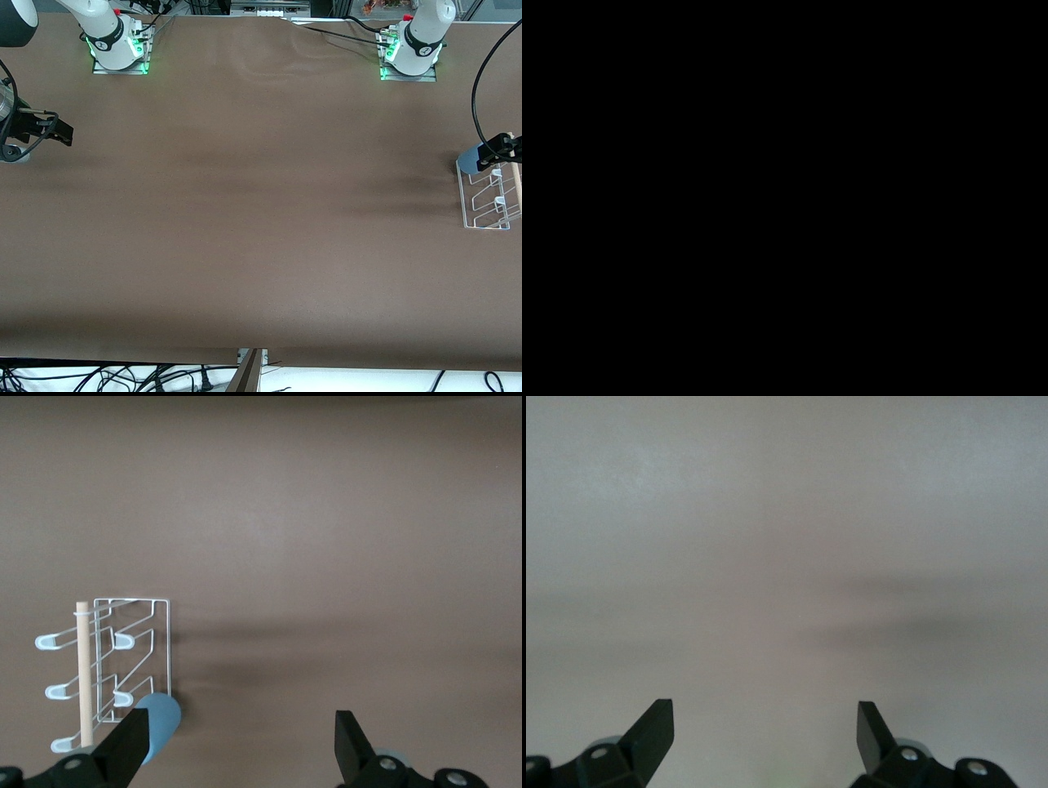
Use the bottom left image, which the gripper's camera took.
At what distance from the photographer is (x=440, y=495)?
1.801ft

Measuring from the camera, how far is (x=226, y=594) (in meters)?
0.562

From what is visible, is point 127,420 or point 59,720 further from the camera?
point 59,720

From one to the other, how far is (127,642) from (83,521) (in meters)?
0.266

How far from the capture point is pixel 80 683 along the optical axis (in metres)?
0.402

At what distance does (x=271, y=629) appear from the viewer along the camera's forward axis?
0.569 metres

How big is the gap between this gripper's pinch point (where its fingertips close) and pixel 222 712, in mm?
451

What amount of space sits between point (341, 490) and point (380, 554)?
131mm

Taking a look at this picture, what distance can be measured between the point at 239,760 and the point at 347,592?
37.4 cm

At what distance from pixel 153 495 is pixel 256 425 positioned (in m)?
0.214

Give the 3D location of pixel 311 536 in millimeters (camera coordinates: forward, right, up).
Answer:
(553, 83, 104)

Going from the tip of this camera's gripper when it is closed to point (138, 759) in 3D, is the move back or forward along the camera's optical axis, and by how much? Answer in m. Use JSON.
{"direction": "back", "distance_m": 0.028}

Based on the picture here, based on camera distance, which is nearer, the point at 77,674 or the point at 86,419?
the point at 86,419

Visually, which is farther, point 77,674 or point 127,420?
point 77,674

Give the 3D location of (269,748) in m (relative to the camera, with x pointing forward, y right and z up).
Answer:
(0.591, 0.011, -0.287)

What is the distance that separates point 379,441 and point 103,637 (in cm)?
59.3

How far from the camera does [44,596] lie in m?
0.557

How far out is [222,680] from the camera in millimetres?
577

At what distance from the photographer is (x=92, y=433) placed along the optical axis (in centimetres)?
53.1

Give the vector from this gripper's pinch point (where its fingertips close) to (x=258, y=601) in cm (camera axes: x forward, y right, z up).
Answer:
(39.9, 0.2, 5.2)

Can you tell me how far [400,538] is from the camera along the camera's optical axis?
556 millimetres

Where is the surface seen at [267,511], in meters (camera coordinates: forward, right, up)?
(0.548, 0.008, 0.145)

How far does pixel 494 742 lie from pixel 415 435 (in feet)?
1.913

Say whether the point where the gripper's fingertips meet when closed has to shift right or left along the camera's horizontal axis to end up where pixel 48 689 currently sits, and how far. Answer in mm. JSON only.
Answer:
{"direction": "left", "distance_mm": 276}

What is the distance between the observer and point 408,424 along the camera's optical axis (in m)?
0.536
